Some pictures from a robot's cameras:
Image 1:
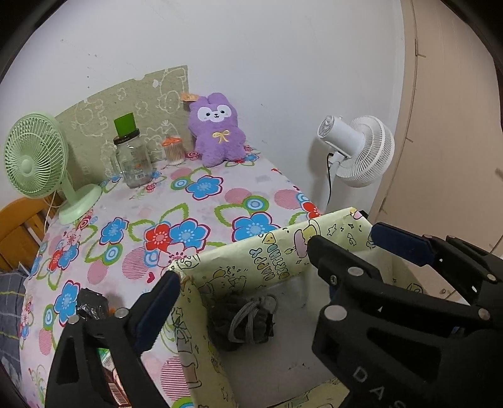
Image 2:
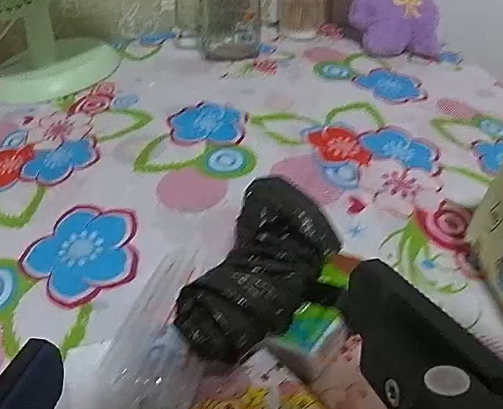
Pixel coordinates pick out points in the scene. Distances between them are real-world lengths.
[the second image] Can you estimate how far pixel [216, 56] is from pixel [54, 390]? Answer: 484 mm
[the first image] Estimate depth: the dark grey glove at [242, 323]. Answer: 157 mm
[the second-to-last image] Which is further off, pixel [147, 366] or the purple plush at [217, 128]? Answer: the purple plush at [217, 128]
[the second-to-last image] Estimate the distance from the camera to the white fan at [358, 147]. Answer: 563 mm
